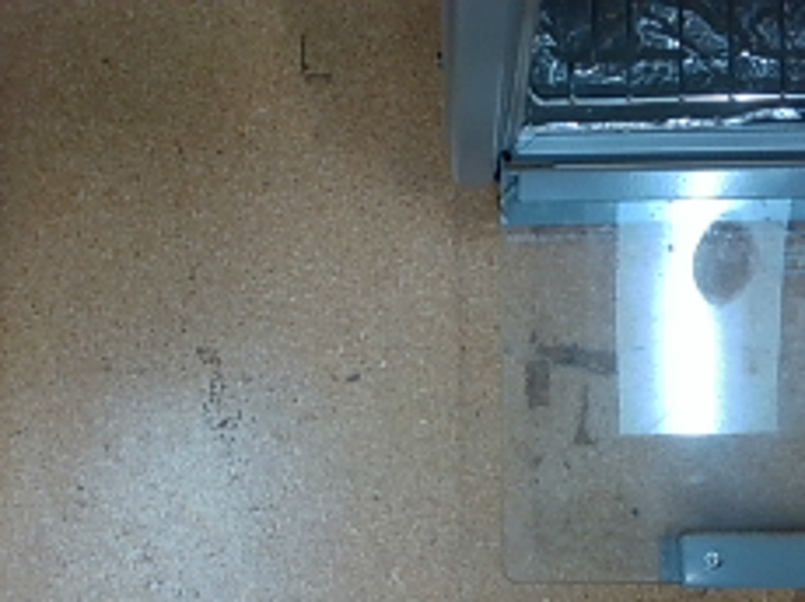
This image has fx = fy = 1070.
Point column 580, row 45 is 7.6 cm above the tabletop.
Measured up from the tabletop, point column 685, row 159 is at 7.8 cm.
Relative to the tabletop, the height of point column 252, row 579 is 0.0 cm.
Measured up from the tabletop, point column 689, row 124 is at 8.4 cm.
